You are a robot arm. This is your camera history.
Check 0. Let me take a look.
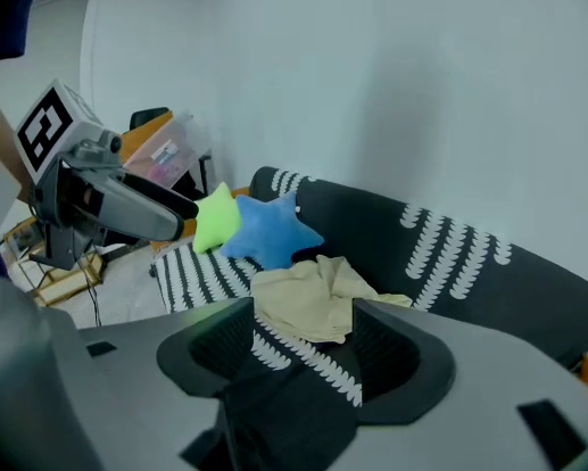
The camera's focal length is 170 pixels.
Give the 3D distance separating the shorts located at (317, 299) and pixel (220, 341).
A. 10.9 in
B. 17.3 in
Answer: B
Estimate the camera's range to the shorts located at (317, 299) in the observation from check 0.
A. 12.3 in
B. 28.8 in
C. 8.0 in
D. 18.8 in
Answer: D
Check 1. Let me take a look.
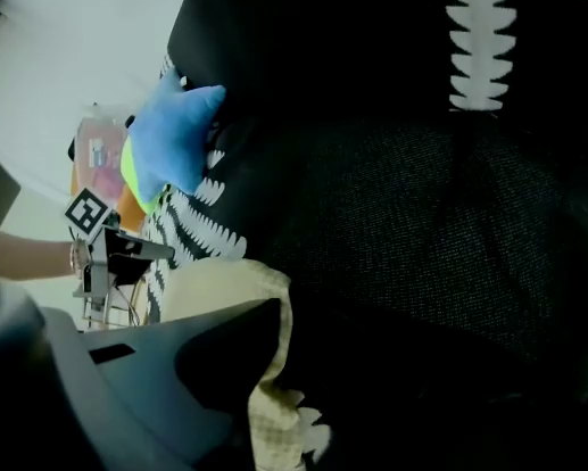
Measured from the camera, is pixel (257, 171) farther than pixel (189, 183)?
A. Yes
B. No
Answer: B
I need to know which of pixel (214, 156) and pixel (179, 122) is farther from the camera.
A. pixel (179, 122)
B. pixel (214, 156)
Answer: B
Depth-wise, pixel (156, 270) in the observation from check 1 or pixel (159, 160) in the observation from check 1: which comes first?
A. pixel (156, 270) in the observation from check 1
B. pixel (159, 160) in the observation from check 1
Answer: B
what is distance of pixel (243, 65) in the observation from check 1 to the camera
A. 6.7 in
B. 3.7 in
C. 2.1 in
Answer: A
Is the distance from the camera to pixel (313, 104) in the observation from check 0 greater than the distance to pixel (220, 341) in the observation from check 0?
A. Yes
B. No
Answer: A
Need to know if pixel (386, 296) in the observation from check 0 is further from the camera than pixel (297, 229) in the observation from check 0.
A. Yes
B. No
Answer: B
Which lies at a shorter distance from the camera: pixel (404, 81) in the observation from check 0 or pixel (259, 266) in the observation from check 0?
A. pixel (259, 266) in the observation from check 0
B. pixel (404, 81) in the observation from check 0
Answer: B
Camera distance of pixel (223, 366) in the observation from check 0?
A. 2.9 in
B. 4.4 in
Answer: A
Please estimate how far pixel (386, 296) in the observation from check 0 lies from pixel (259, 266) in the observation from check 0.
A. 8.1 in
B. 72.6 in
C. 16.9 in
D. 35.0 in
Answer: C
